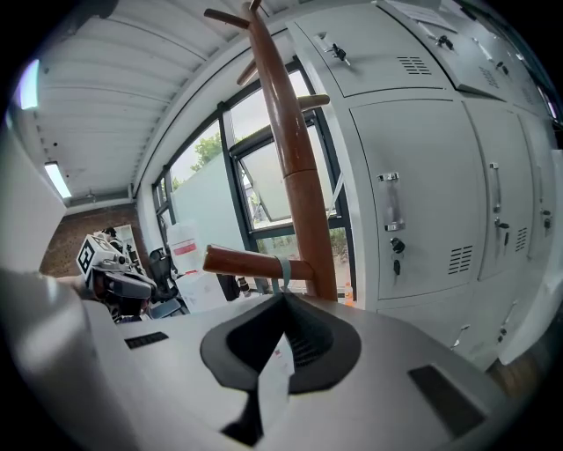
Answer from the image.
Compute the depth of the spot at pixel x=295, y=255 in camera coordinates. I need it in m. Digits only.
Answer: 1.314
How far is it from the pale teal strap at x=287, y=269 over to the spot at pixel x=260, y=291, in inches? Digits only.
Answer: 59.4
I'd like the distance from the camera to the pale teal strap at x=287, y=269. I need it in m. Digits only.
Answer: 0.114
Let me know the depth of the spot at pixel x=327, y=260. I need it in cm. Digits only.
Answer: 12.0
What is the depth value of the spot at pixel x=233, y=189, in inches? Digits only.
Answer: 49.6
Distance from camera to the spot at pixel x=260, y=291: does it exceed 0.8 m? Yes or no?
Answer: Yes
